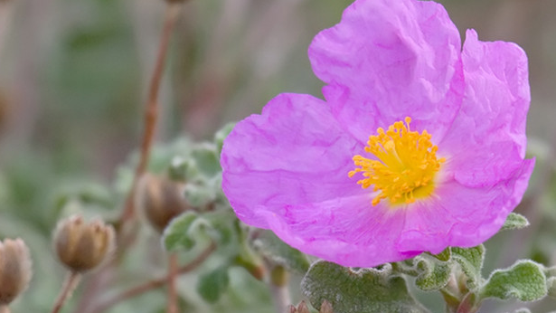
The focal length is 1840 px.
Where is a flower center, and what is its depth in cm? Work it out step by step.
Location: (399, 164)
Edges: (362, 186), (432, 143)
Size in the image = sqrt((432 - 362)**2 + (186 - 143)**2) = 82 px
Real size ~ 1.2 cm
Depth = focal length * real size / size in the image = 1840 * 1.2 / 82 = 26.9 cm
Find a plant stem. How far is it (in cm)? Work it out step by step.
Location: (149, 117)
Edges: (120, 251), (173, 4)
Size in the image = sqrt((173 - 120)**2 + (251 - 4)**2) = 253 px
Real size ~ 4.0 cm
Depth = focal length * real size / size in the image = 1840 * 4.0 / 253 = 29.1 cm
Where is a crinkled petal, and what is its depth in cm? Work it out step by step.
Location: (488, 115)
Edges: (480, 186), (499, 41)
Size in the image = sqrt((499 - 480)**2 + (186 - 41)**2) = 146 px
Real size ~ 2.1 cm
Depth = focal length * real size / size in the image = 1840 * 2.1 / 146 = 26.5 cm
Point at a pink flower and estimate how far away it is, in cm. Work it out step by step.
Location: (389, 138)
Edges: (234, 211), (525, 76)
Size in the image = sqrt((525 - 234)**2 + (211 - 76)**2) = 321 px
Real size ~ 4.6 cm
Depth = focal length * real size / size in the image = 1840 * 4.6 / 321 = 26.4 cm
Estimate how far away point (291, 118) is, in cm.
26.7
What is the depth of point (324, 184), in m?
0.270
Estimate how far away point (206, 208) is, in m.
0.269
